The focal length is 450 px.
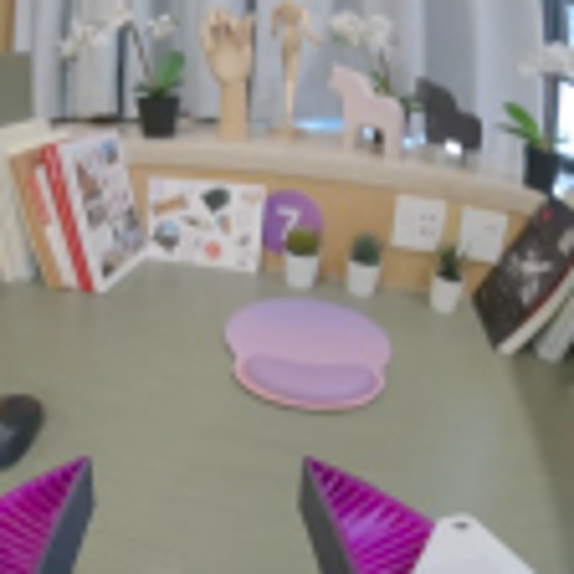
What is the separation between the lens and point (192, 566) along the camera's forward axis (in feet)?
1.000

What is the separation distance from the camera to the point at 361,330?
646 millimetres

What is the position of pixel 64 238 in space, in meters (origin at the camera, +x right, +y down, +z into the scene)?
(-0.344, -0.078, 0.636)

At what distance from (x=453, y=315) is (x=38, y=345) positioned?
64.6cm

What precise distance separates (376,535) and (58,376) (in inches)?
19.17

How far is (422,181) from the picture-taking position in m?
0.710

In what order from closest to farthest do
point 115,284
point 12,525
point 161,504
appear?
point 12,525, point 161,504, point 115,284

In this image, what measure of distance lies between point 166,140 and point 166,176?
2.69 inches

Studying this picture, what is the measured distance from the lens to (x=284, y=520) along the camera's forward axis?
359 millimetres

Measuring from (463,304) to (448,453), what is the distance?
0.374 meters

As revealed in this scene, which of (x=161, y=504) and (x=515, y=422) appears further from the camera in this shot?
(x=515, y=422)

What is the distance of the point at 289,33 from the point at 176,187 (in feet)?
1.257

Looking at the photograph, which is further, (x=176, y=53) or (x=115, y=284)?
(x=176, y=53)

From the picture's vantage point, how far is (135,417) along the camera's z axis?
1.470 ft

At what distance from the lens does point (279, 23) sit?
77.9cm

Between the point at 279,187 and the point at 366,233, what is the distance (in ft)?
0.541

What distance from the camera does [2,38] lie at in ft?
3.044

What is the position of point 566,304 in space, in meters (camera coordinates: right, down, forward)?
(0.438, 0.025, 0.587)

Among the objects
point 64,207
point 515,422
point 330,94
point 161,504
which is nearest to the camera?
point 161,504

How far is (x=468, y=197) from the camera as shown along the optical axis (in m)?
0.708

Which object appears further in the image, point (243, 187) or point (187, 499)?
point (243, 187)

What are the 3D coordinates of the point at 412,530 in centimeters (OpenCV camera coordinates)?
(3.7, 6.4, 10.5)

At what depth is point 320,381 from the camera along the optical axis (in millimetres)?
506
